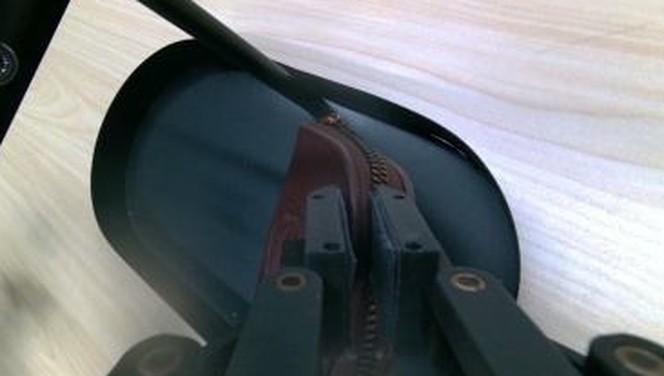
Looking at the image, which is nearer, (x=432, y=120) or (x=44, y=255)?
(x=432, y=120)

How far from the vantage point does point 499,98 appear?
0.195 m

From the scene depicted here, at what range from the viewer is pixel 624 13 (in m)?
0.178

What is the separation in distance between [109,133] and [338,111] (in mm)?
183

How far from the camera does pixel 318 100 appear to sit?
0.235 meters

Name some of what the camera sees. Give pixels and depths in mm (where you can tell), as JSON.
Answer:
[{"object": "brass-toned zip", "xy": [378, 171], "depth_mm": 133}, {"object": "thin black rod", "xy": [209, 35], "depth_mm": 167}, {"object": "tray", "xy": [182, 160], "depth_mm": 285}, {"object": "pouch", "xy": [300, 197]}]

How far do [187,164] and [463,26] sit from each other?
0.199 meters

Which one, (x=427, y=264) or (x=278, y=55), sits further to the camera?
(x=278, y=55)

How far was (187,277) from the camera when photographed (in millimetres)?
260

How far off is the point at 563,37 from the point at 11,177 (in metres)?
0.488

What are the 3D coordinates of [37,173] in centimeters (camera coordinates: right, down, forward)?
(-28.6, -1.4, 37.1)

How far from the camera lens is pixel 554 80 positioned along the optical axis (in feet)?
0.609

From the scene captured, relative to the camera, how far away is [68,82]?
383 mm

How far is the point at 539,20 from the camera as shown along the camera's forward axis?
19.4 cm

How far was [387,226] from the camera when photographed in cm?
9.0

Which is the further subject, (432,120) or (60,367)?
(60,367)

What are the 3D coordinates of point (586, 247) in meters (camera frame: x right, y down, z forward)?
(0.106, 0.025, 0.166)

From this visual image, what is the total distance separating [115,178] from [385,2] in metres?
0.234
